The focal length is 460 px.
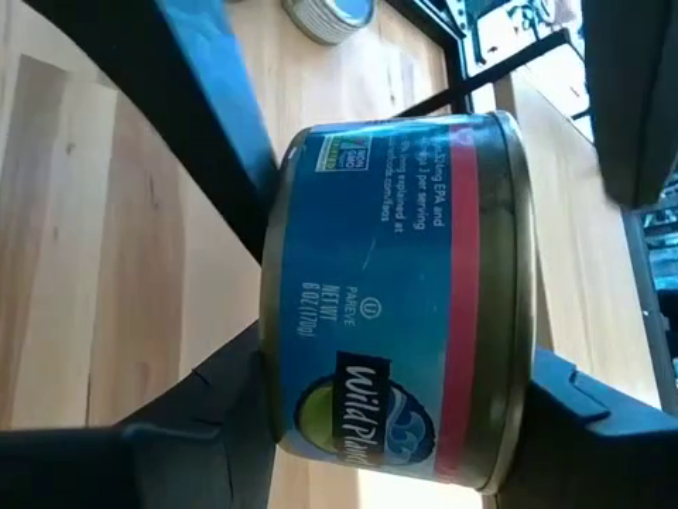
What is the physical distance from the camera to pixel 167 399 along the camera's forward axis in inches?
2.58

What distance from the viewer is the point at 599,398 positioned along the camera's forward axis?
6.6cm

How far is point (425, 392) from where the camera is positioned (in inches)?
2.89

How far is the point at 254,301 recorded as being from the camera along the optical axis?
0.918 ft

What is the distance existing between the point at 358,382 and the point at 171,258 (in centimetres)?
19.6

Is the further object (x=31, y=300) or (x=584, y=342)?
(x=584, y=342)

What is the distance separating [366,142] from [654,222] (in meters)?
3.69

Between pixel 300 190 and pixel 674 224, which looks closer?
pixel 300 190

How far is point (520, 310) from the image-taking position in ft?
0.23

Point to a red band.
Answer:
(461, 283)

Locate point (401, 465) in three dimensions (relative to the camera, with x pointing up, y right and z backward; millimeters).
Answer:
(-39, 12, -84)

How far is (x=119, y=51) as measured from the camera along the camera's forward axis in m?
0.07

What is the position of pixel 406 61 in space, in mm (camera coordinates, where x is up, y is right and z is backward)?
(205, 71, -487)

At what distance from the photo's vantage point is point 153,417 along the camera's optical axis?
61 millimetres

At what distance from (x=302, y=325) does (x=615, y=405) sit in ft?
0.15

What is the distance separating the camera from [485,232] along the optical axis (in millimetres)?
72

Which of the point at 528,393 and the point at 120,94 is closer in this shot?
the point at 528,393

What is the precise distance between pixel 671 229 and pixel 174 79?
12.089 ft
